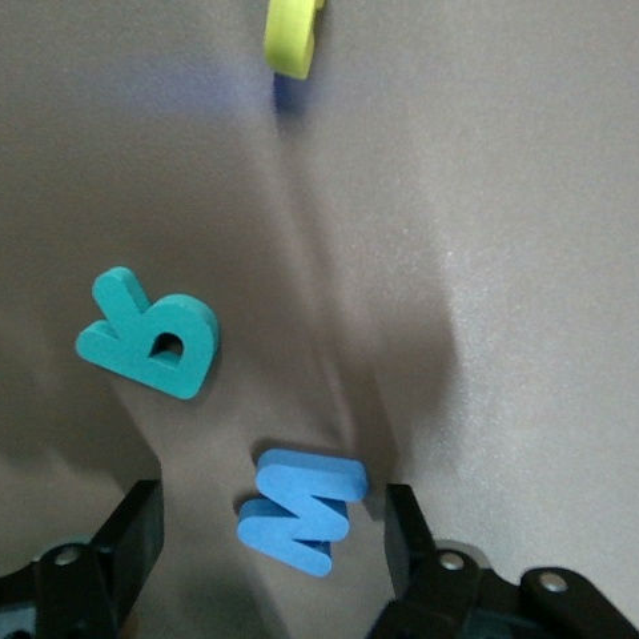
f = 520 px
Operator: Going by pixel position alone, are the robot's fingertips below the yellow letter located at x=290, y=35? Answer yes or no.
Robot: Yes.
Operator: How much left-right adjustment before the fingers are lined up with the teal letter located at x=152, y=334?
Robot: 2.9 centimetres left.
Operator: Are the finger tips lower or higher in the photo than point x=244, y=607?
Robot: Higher.
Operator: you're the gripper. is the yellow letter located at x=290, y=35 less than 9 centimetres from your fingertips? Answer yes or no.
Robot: No.
